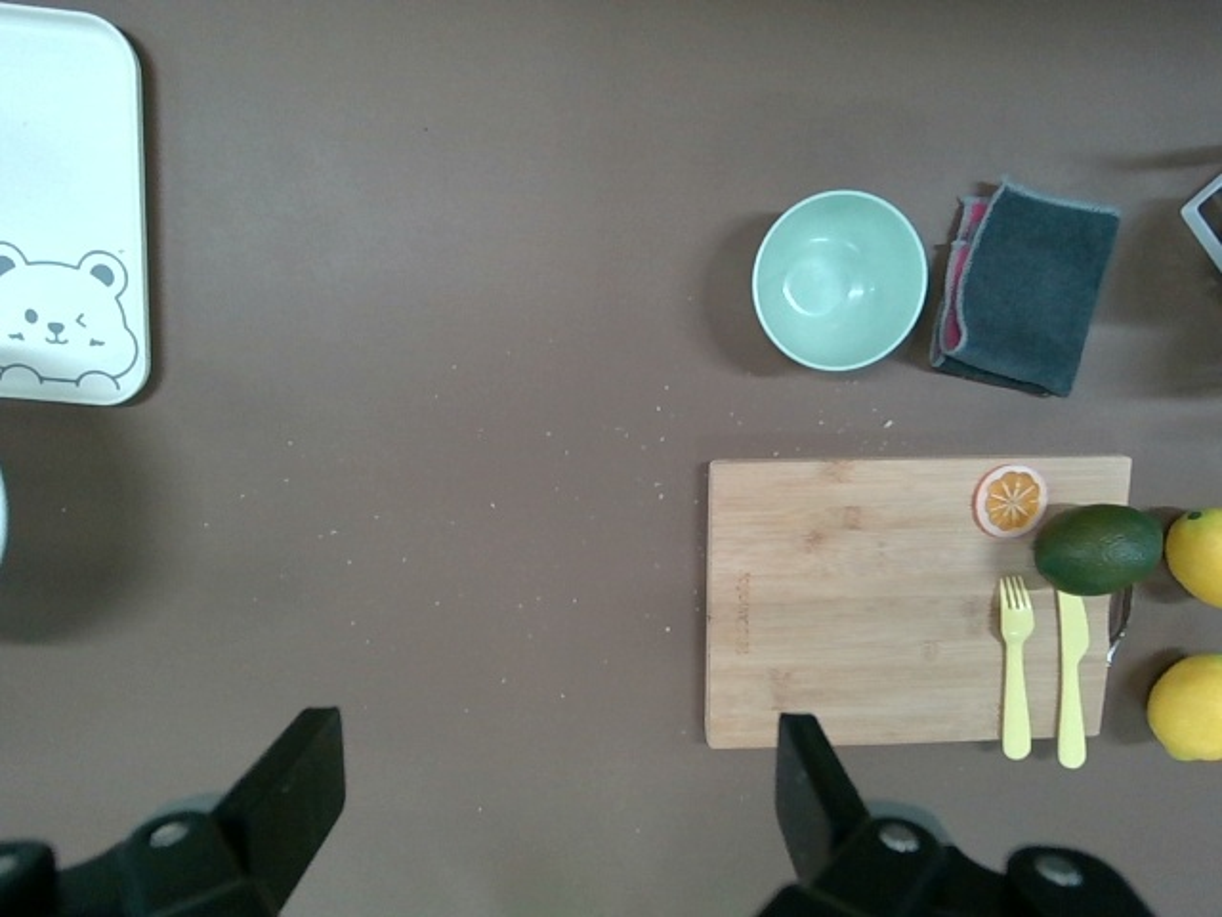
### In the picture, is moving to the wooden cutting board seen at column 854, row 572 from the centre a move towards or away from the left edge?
away from

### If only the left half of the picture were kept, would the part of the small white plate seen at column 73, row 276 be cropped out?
no

